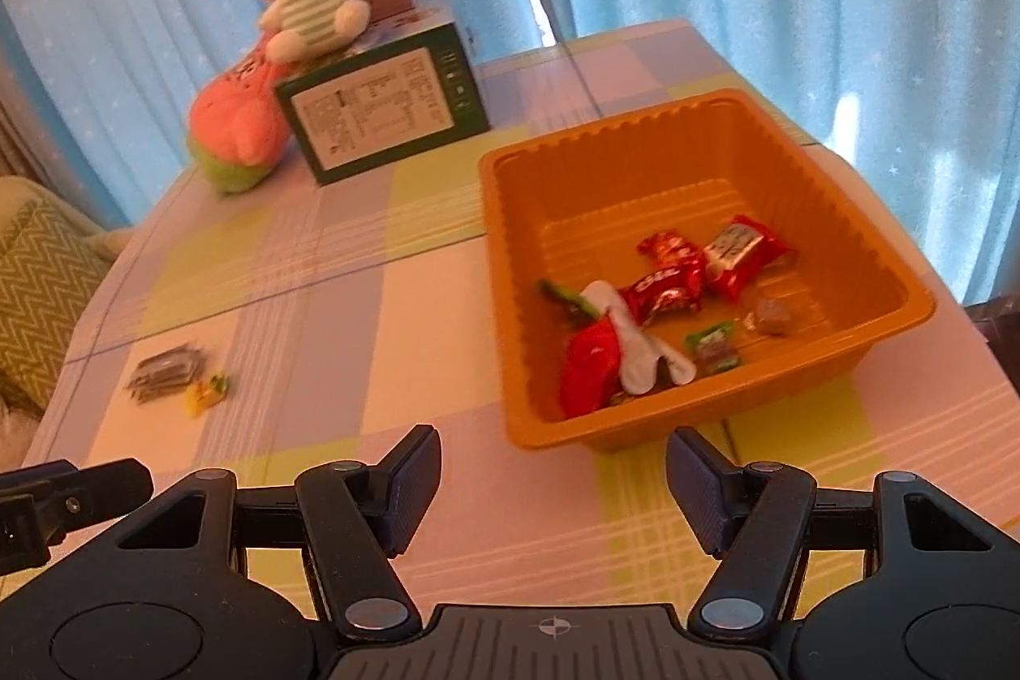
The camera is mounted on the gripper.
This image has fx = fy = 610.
Prompt: Swinging the camera to the left, is the red candy at (746,247) lost from view later or earlier than the middle of the current shot?
Response: earlier

Prompt: If the ratio of the length of the orange basket at (570,203) to the length of the red candy at (746,247) were reported as less than 1, would that be an error?
Response: yes

Prompt: When sorting by increasing size, is it an error if the green box at (394,96) comes later than the red candy at (746,247)?
Response: no

